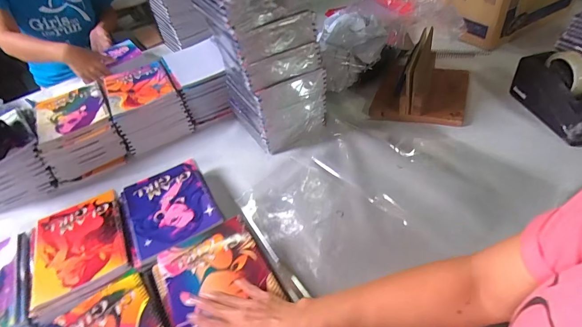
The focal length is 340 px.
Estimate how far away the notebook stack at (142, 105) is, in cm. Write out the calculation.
Opposite edges: (126, 63), (167, 144)
Actual size ≈ 22.4 cm
Size in pixels = sqrt((167 - 126)^2 + (144 - 63)^2) = 91 px
Distance = focal length * actual size / size in pixels = 340 * 22.4 / 91 = 83.7 cm
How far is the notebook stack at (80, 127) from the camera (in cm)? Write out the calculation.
Opposite edges: (68, 84), (104, 169)
Actual size ≈ 22.1 cm
Size in pixels = sqrt((104 - 68)^2 + (169 - 84)^2) = 92 px
Distance = focal length * actual size / size in pixels = 340 * 22.1 / 92 = 81.7 cm
